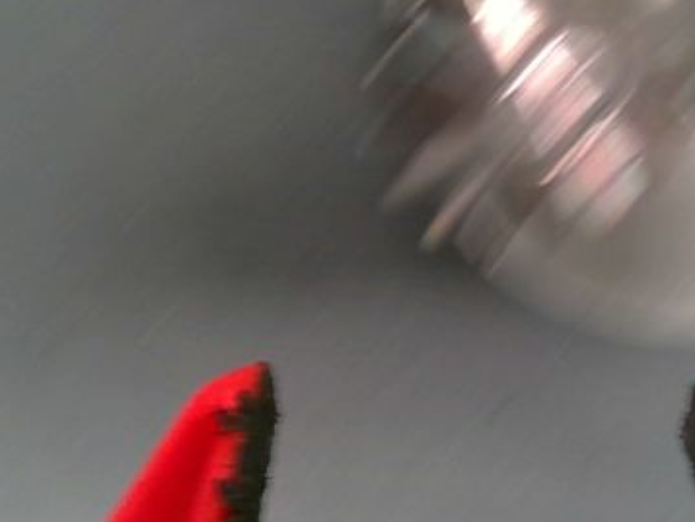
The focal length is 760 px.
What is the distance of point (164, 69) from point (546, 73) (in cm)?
6.0

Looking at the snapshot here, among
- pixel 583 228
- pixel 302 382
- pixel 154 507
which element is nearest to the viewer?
pixel 154 507

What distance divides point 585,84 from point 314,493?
0.110 meters

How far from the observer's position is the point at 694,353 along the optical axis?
0.159m

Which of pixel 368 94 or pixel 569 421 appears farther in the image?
pixel 569 421

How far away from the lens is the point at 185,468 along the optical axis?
0.252ft

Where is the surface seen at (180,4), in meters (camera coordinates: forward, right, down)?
(0.114, -0.025, -0.038)

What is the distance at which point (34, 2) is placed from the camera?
0.113m

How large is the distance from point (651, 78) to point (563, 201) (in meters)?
0.026

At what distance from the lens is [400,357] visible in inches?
6.11

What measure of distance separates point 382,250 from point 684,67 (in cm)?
6.1

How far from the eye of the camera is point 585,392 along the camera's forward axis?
0.538 ft

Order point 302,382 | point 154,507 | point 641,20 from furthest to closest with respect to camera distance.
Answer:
1. point 302,382
2. point 641,20
3. point 154,507

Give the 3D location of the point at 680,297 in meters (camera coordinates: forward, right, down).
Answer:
(0.148, 0.067, 0.007)

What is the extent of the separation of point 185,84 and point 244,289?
0.134 ft

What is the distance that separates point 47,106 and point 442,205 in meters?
0.067

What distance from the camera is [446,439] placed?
0.170m

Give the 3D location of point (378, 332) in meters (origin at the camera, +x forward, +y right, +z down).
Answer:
(0.151, 0.006, 0.014)

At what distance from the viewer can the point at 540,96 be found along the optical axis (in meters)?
0.121

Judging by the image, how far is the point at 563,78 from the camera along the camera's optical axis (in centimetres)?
11.9

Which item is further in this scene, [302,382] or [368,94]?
[302,382]

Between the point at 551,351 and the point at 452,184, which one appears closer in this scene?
the point at 452,184

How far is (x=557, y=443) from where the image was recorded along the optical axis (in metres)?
0.173
